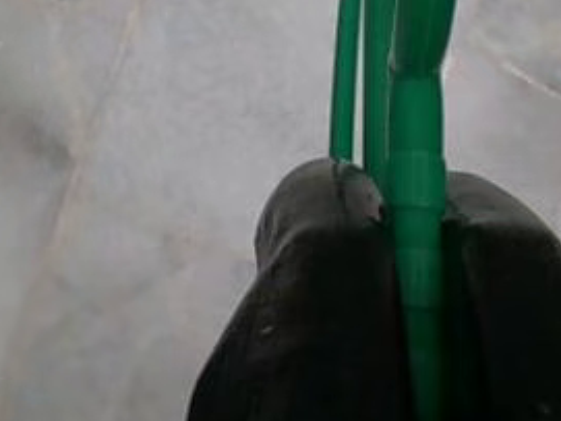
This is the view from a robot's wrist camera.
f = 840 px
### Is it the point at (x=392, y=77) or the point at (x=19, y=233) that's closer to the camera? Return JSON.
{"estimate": "point at (x=392, y=77)"}

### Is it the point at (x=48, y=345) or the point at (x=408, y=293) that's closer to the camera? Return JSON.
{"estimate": "point at (x=408, y=293)"}

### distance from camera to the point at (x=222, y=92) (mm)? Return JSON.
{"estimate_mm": 662}

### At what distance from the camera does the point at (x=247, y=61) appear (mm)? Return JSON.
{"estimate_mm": 664}

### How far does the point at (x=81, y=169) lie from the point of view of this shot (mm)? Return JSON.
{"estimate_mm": 663}

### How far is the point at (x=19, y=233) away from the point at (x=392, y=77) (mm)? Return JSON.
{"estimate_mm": 622}

